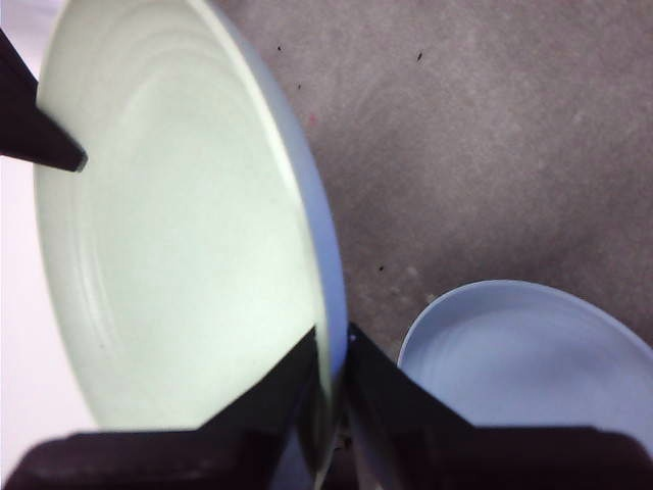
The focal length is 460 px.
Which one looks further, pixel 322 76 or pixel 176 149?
pixel 322 76

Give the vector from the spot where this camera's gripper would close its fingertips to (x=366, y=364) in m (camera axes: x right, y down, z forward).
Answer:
(0.007, 0.000, -0.029)

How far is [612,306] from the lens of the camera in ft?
0.831

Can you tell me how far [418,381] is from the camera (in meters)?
0.353

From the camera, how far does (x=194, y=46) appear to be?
5.73 inches

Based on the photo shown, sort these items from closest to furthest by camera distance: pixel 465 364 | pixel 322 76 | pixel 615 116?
pixel 615 116 → pixel 465 364 → pixel 322 76

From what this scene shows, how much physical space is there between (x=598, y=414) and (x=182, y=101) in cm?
26.8

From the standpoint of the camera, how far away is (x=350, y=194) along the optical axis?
0.403m

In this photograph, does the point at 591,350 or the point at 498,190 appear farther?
the point at 498,190

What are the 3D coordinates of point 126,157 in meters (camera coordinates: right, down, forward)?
(-0.085, -0.036, 0.190)

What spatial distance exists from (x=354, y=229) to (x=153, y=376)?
0.230 meters

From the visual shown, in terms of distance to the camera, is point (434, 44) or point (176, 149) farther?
point (434, 44)

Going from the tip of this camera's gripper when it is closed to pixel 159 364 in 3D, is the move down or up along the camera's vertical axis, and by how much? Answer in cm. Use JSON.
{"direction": "down", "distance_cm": 2.7}

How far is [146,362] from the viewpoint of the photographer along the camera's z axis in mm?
214

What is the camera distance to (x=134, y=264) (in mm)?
209

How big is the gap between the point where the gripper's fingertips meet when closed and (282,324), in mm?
27

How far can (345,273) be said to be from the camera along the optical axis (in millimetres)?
422

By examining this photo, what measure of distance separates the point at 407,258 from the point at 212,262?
213 millimetres

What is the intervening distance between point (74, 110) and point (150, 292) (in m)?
0.080

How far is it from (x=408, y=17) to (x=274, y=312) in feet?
0.876

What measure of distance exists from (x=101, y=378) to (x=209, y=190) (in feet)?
0.394

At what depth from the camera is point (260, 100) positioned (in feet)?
0.341

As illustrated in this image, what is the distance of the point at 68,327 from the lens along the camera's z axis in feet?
0.748

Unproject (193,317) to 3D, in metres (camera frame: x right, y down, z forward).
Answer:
(-0.058, 0.030, 0.190)

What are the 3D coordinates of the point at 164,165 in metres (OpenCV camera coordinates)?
(-0.065, -0.031, 0.178)

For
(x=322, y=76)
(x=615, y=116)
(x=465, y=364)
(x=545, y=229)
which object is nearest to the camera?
(x=615, y=116)

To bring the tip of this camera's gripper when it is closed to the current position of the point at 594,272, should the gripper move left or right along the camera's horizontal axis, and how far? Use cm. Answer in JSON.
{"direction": "right", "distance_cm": 14.4}
